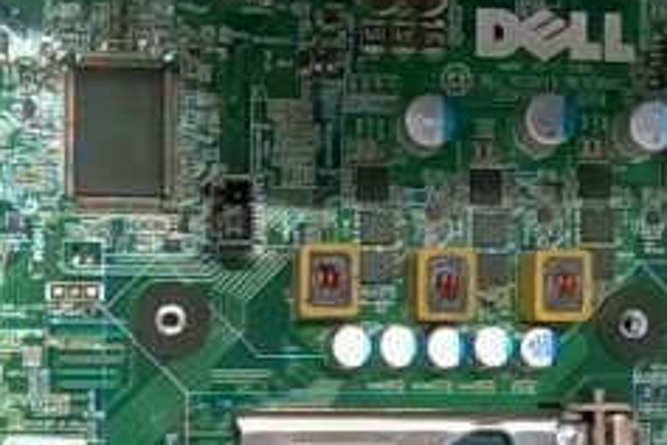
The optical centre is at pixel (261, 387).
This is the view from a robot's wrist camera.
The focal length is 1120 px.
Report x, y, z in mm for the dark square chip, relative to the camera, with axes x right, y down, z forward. -22, -41, 174
